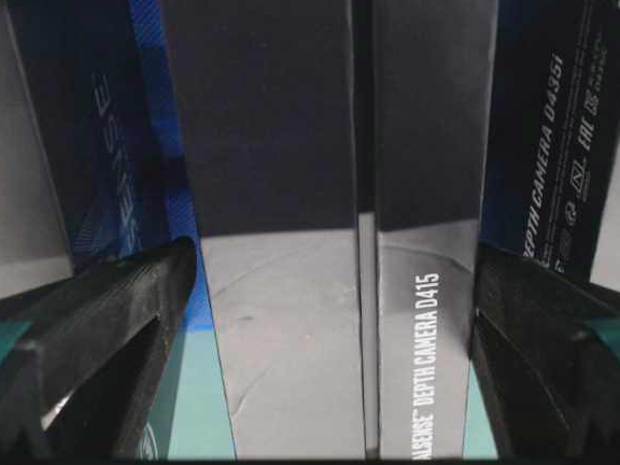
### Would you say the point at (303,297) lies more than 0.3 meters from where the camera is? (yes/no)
No

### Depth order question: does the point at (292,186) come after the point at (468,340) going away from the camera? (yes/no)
No

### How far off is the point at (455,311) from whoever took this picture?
Approximately 0.143 meters

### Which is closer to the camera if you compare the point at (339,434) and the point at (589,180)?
The point at (589,180)

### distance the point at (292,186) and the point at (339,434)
Approximately 0.066 meters

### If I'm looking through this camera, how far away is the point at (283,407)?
Approximately 0.155 meters

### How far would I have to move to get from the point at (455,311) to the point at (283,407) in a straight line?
Approximately 0.045 meters

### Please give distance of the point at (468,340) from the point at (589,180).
Approximately 0.041 meters

